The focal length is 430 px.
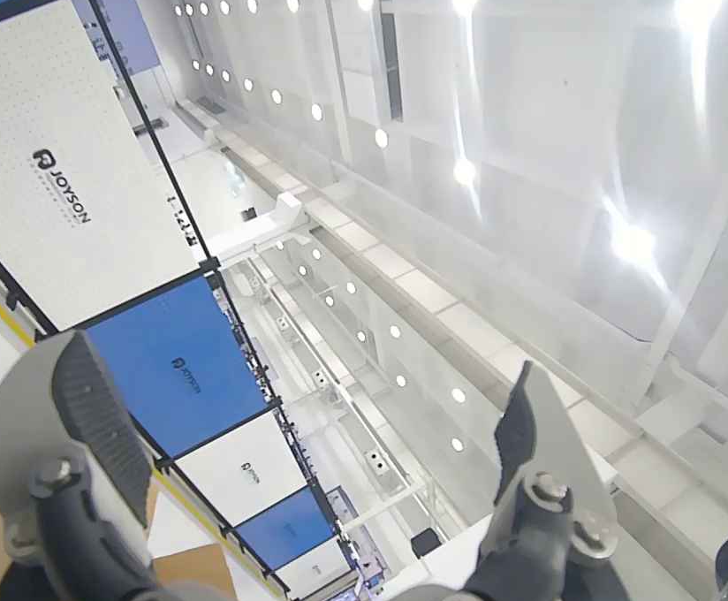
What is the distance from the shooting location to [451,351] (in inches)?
273.87

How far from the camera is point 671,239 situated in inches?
182.79

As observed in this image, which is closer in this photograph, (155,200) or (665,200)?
(155,200)

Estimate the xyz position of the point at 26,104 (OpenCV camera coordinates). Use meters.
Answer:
(-1.542, -0.915, 1.793)

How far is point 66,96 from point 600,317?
5.76 metres

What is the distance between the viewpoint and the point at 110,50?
6.217 ft

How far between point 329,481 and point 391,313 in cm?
309.1

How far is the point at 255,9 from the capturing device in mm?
7966

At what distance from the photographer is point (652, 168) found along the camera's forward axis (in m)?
4.50

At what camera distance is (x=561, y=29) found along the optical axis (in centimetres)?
455.9

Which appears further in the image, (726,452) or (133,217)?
(726,452)

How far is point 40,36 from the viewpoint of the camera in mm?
1715

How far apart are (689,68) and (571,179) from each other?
1.48 m

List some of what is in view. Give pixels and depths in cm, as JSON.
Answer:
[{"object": "high white lamp-dotted ceiling", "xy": [527, 98], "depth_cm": 514.3}]

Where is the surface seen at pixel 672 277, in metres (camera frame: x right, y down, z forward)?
(3.239, -0.228, 4.780)

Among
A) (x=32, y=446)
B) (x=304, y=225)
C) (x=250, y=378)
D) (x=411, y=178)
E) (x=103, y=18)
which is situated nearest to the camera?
(x=32, y=446)

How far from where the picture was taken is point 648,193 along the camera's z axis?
4.64 meters

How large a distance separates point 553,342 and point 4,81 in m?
6.36
